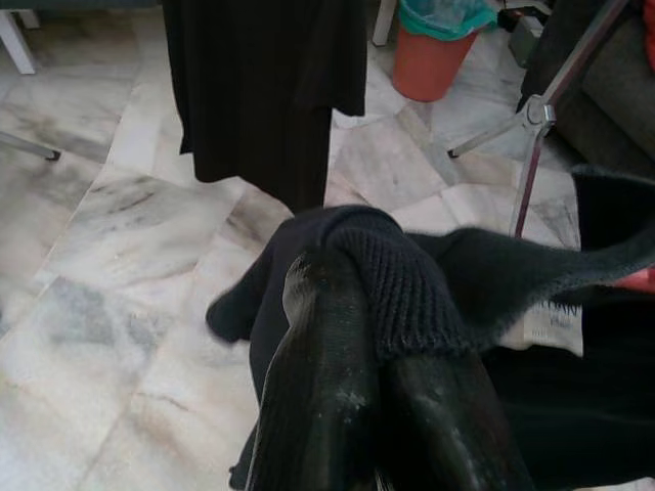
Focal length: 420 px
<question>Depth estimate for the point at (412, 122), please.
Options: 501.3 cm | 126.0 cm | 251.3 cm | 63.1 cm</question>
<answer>126.0 cm</answer>
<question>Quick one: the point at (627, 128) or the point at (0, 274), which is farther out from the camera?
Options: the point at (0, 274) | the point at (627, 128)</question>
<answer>the point at (627, 128)</answer>
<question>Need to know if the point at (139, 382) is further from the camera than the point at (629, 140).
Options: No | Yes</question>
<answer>No</answer>
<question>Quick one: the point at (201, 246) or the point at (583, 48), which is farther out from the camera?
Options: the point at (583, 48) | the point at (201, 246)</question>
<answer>the point at (201, 246)</answer>
